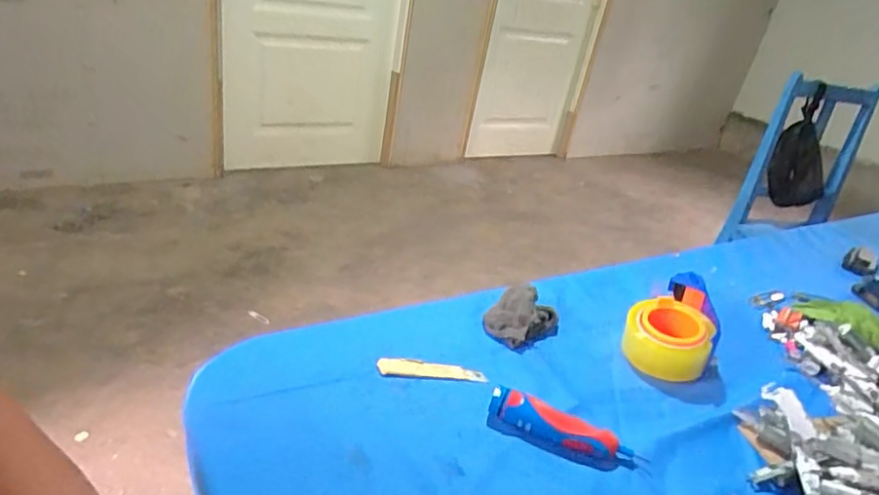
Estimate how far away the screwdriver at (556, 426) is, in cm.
56.5
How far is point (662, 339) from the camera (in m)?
0.682
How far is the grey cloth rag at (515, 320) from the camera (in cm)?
72.6
